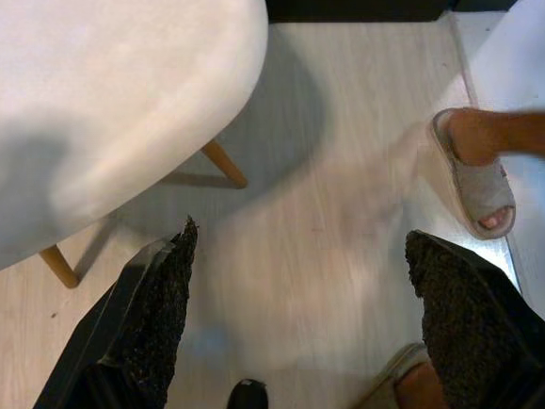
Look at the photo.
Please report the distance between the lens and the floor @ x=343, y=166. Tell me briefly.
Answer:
The camera is 0.732 metres from the floor @ x=343, y=166.
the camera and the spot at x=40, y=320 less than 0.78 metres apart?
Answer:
Yes
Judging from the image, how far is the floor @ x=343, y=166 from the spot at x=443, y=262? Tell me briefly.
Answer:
roughly 0.650 metres
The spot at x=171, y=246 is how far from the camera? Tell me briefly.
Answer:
Around 0.094 metres.
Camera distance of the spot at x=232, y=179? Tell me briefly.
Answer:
About 0.654 metres.
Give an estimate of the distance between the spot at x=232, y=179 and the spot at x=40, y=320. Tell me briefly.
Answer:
Somewhere around 0.391 metres.
